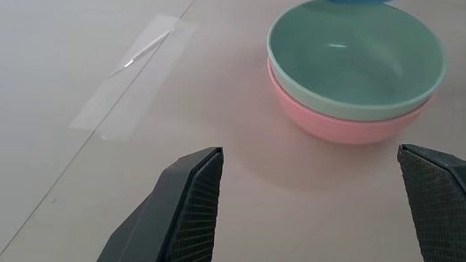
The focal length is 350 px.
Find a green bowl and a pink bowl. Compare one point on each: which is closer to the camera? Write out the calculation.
Green bowl: at (353, 63), depth ~ 32.4 cm
Pink bowl: at (337, 130), depth ~ 23.9 cm
Compare the depths: 23.9 < 32.4
Closer to the camera: pink bowl
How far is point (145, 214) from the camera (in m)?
0.067
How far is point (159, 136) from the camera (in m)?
0.294
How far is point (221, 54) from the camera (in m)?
0.360
